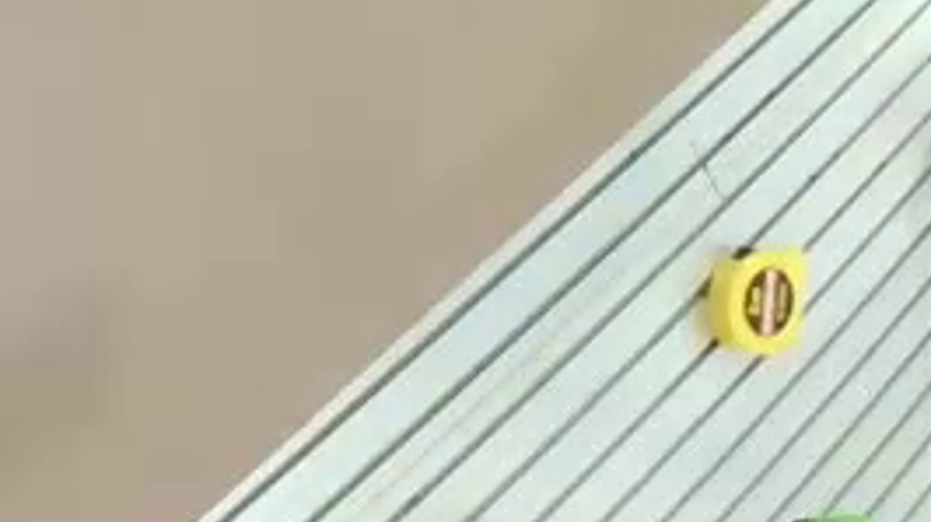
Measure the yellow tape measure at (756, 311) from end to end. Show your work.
True size ≈ 5.7 cm
Opposite edges: (756, 250), (756, 352)
Size in pixels = 352 − 250 = 102 px
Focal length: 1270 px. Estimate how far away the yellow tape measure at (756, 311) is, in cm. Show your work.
Depth = focal length × true size / size in pixels = 1270 × 5.7 / 102 = 71.0 cm
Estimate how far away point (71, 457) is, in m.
0.400
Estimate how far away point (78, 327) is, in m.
0.399
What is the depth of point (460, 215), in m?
0.465
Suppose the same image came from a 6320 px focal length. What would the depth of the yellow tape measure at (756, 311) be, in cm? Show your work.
Depth = focal length × true size / size in pixels = 6320 × 5.7 / 102 = 353.2 cm
